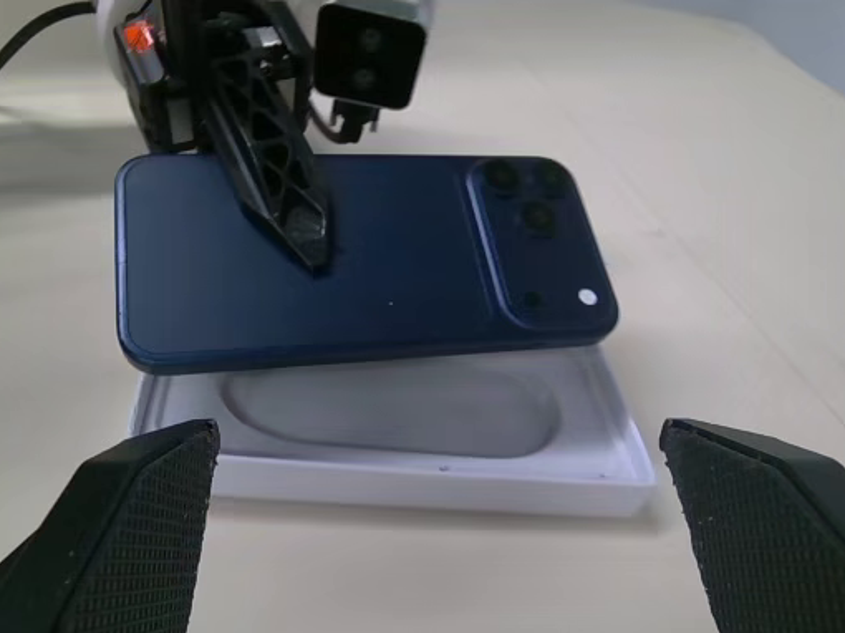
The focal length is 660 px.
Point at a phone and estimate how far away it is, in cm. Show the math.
Pixel: (468, 256)
Edges: (118, 265), (598, 254)
Apparent size = √((598 - 118)² + (265 - 254)²) = 480 px
Physical size ≈ 15.5 cm
Distance from the camera = focal length × physical size / apparent size = 660 × 15.5 / 480 = 21.3 cm
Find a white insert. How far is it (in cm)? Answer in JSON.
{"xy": [522, 431], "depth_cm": 24.6}
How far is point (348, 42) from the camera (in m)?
0.229
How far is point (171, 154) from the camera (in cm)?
20.7
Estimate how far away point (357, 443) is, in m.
0.228
